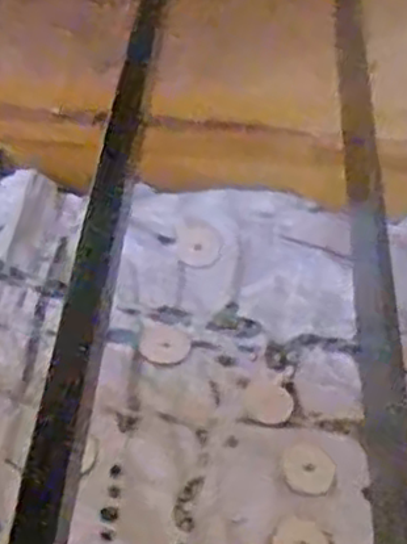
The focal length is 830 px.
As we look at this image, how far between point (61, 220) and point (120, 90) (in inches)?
3.89

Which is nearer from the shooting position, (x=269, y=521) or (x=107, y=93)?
(x=269, y=521)

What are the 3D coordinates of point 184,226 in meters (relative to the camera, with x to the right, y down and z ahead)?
(-0.014, -0.033, 0.611)

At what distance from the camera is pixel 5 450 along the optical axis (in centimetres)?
47.2

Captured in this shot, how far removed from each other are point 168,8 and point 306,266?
19.8 centimetres

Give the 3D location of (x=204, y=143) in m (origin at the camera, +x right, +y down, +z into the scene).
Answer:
(0.000, -0.090, 0.601)

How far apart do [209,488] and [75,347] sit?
12.8 cm

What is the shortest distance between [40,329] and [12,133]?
0.479 ft

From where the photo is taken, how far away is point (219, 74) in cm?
59.3

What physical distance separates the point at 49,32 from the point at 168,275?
0.18 metres

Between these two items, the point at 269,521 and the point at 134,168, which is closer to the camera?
the point at 269,521

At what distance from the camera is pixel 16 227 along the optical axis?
0.57 metres

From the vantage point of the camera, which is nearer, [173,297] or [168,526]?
[168,526]

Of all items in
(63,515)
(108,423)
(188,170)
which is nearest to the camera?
(63,515)

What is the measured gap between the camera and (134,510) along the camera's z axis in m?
0.45

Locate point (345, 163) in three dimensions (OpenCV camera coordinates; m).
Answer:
(0.099, -0.075, 0.593)

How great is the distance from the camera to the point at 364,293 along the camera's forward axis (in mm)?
565

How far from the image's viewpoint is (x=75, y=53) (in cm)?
57.6

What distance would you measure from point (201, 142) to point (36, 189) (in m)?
0.12

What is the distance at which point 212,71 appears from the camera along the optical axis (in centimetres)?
59.2

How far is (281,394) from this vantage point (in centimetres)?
52.0

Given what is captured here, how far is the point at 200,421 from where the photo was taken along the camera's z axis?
1.647 ft

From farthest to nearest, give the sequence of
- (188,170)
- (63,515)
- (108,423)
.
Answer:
(188,170)
(108,423)
(63,515)
